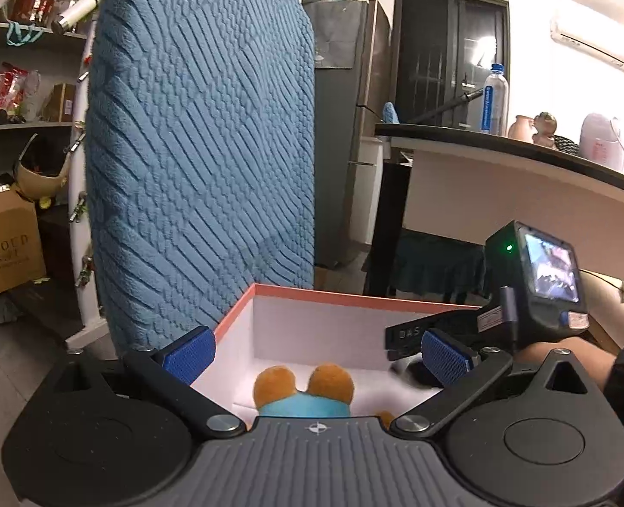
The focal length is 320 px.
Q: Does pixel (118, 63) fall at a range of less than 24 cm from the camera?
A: yes
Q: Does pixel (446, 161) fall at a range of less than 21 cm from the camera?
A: no
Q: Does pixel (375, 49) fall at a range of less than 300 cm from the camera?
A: yes
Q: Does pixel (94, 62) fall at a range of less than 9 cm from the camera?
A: no
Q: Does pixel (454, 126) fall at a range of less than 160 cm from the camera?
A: no
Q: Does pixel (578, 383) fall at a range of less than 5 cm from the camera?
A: no
